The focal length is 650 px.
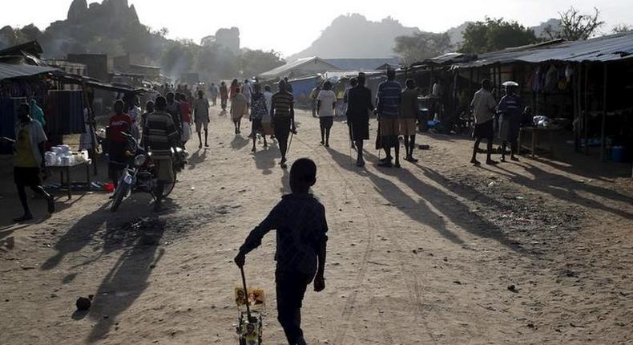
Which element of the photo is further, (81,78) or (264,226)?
(81,78)

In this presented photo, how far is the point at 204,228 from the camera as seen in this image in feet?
29.6

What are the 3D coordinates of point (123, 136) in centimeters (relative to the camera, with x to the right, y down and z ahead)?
(-331, -61, 1117)

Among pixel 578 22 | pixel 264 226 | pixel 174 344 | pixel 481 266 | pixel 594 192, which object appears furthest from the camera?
pixel 578 22

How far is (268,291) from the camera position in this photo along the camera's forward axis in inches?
240

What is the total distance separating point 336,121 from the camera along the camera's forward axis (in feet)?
98.7

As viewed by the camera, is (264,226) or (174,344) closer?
(264,226)

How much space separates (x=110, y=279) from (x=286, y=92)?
7548 mm

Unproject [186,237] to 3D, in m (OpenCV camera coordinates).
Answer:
(-1.73, 0.86, 8.66)

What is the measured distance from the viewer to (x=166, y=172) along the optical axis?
33.1 feet

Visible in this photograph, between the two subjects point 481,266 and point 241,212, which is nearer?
point 481,266

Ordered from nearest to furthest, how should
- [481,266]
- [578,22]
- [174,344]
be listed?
[174,344] < [481,266] < [578,22]

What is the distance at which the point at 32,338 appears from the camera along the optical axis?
549 centimetres

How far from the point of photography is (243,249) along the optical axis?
422 cm

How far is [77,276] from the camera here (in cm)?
723

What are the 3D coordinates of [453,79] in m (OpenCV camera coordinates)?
(4.91, -3.34, 23.27)

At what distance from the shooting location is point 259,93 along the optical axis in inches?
704

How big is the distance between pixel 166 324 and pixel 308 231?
6.32 feet

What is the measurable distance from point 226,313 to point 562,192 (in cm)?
709

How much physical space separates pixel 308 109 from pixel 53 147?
98.3ft

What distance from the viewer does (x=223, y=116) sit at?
3400cm

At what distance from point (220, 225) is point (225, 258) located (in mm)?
1759

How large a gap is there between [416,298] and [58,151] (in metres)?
8.03
